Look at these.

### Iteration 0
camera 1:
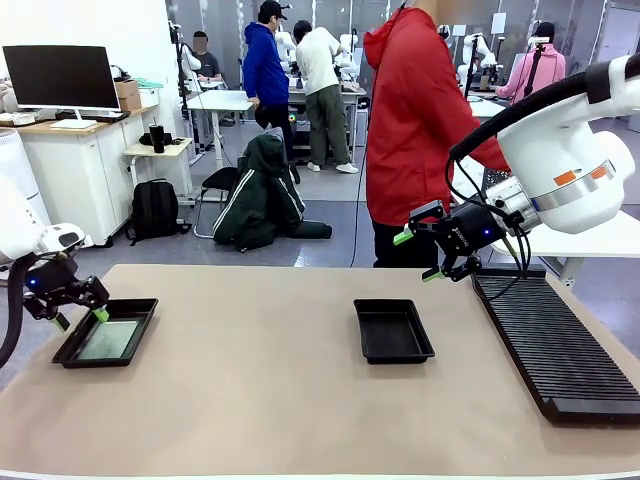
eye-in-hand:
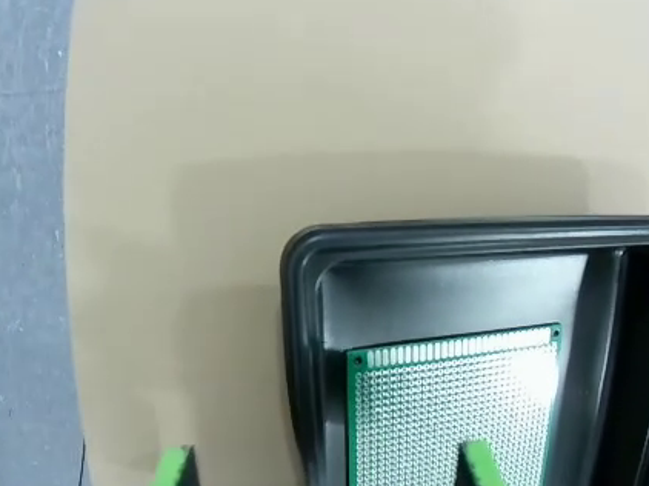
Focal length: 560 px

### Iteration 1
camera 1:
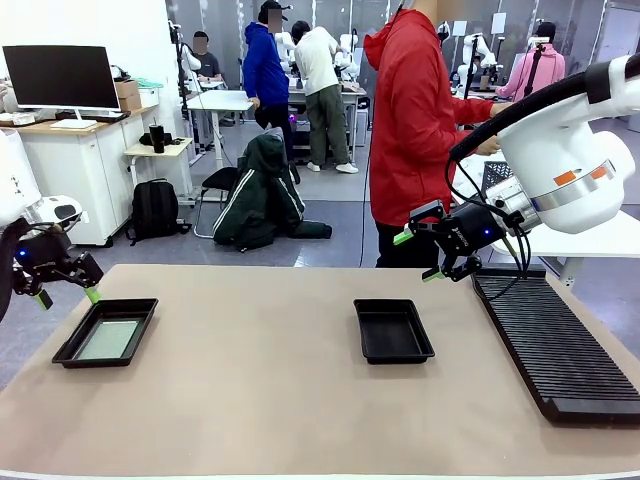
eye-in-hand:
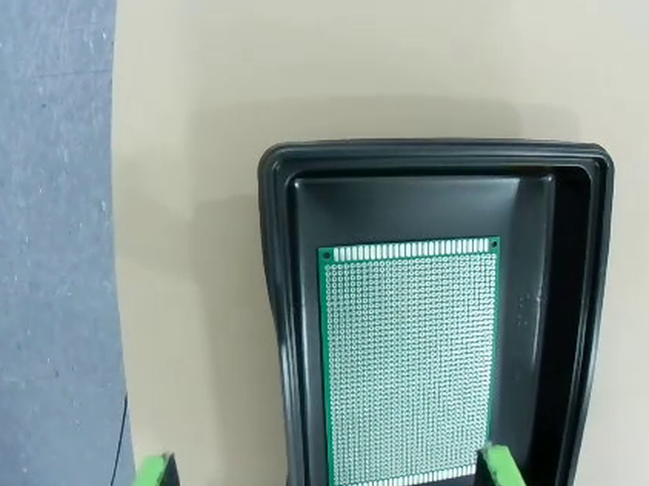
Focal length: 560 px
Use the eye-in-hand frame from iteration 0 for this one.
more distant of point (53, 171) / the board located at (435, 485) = point (53, 171)
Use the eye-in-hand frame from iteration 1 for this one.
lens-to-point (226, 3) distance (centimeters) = 20.1
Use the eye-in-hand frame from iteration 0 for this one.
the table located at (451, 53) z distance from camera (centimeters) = 16.1
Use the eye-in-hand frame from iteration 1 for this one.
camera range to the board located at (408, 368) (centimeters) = 23.7
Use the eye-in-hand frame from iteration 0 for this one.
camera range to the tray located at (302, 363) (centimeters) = 13.0
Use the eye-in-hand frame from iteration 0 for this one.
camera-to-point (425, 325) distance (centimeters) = 17.0
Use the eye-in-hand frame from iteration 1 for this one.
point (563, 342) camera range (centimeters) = 22.7
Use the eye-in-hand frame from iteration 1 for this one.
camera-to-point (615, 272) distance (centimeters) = 25.0
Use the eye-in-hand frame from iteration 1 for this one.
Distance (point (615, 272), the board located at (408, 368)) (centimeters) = 11.7
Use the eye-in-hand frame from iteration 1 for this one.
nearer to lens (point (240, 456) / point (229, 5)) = point (229, 5)
